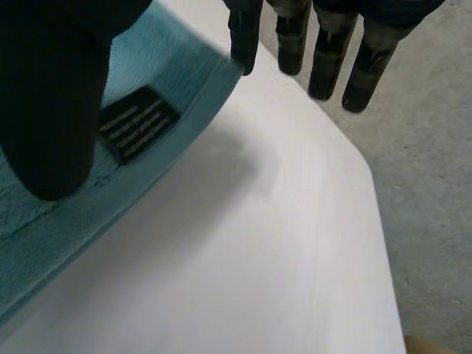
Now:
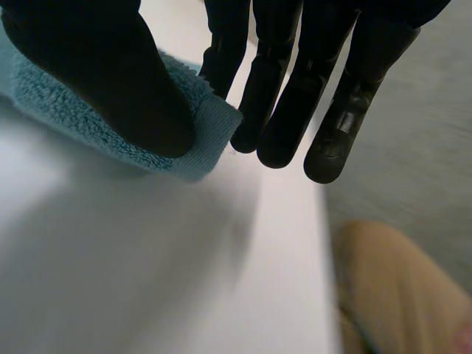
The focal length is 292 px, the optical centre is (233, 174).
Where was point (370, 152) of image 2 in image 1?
[417, 233]
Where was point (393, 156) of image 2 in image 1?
[442, 243]
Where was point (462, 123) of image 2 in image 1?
out of view
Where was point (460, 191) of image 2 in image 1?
out of view
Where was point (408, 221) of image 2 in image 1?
[444, 311]
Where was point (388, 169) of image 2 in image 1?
[433, 254]
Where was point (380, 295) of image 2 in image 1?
out of view
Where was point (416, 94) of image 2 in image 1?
out of view
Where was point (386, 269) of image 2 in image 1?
out of view
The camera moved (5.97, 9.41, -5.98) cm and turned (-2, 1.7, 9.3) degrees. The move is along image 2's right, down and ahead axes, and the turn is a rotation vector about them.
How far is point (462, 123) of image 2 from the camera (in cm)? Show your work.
Match in image 1: out of view, so can't triangulate
Depth by eye ≈ 60.6 cm
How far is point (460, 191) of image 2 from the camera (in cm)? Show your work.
Match in image 1: out of view, so can't triangulate
Depth by eye ≈ 69.6 cm
